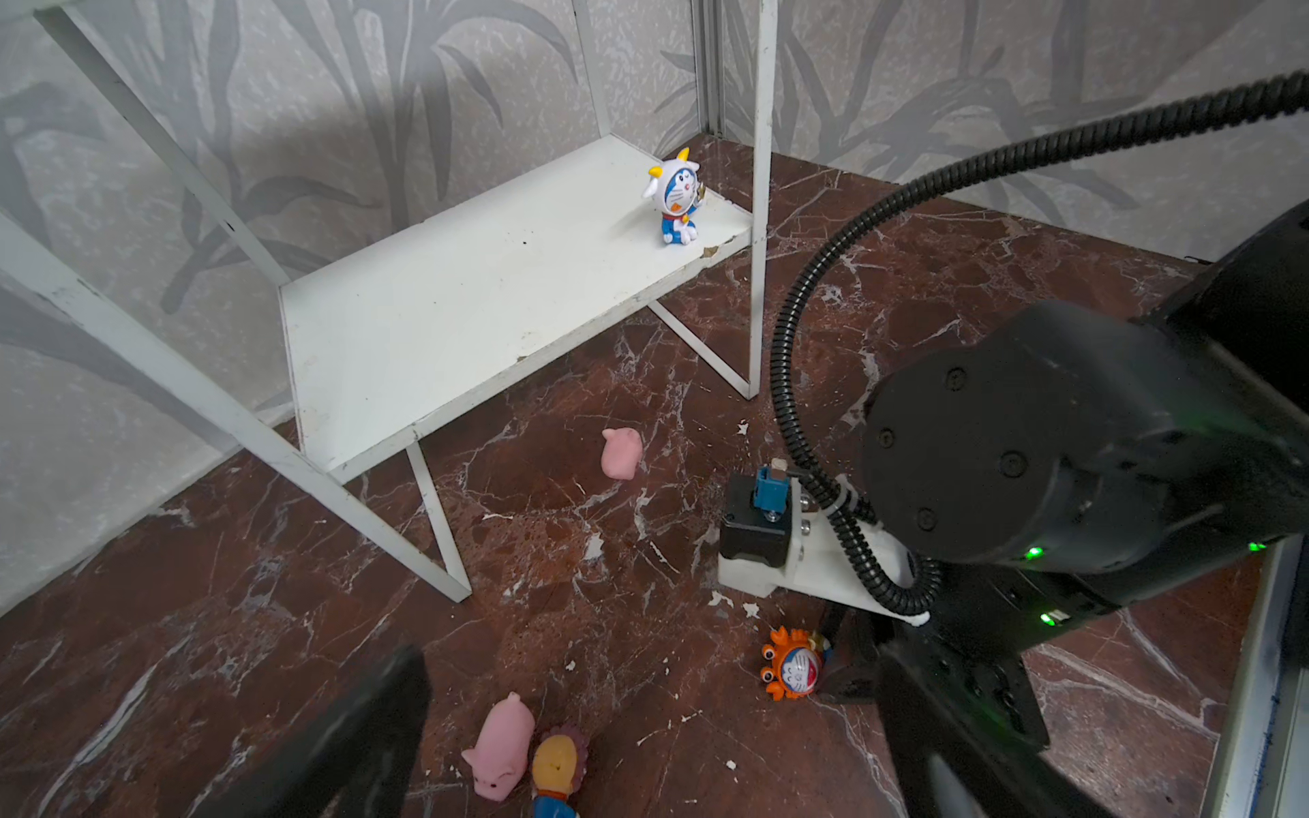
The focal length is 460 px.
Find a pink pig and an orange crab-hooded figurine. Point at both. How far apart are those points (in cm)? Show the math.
Pink pig: pixel (498, 759), depth ~ 26.6 cm
Orange crab-hooded figurine: pixel (793, 654), depth ~ 27.2 cm
Offset across the image ~ 18.1 cm
Depth offset = 27.2 - 26.6 = 0.6 cm
Distance = sqrt(offset across the image**2 + depth offset**2) = sqrt(18.1**2 + 0.6**2) = 18.1 cm
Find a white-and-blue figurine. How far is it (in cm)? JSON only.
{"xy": [675, 185], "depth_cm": 26.8}
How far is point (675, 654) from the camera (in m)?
0.306
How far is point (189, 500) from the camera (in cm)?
45.4
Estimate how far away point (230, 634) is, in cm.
36.2
